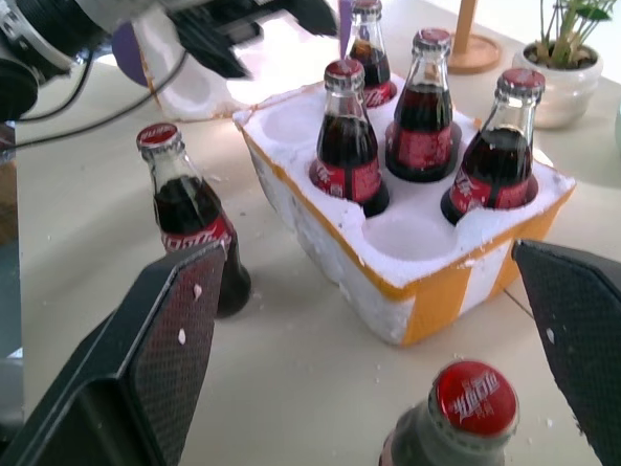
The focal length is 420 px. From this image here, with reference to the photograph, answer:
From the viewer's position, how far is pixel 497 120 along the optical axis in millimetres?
272

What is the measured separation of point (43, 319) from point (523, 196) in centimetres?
42.5

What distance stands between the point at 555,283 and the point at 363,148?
9.35 inches

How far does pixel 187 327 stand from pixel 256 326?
0.291m

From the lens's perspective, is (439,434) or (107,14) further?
(107,14)

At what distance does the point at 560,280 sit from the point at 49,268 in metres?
0.467

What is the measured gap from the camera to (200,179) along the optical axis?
11.54 inches

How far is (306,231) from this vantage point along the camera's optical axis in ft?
1.213

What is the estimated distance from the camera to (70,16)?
293 millimetres

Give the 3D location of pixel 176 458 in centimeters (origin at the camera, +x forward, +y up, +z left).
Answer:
(6.6, -3.6, 2.1)

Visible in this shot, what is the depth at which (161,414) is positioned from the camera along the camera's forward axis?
6.2 cm

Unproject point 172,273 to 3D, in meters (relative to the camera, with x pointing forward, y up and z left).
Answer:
(0.071, -0.007, 0.024)

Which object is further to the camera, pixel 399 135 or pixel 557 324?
pixel 399 135

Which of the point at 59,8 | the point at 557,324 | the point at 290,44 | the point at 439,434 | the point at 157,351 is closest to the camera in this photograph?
the point at 157,351

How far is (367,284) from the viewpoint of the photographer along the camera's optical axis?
0.947 feet

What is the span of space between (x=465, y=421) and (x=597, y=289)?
82 millimetres

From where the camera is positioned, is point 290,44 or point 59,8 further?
point 290,44

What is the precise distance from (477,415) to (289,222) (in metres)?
0.294

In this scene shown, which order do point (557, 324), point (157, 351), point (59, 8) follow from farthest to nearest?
point (59, 8)
point (557, 324)
point (157, 351)

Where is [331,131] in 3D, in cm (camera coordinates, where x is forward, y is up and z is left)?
(30.6, 7.6, -1.6)

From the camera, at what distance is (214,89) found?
1.782 ft

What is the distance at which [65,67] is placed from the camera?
1.044 feet

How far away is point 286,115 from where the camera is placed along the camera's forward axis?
0.407 metres
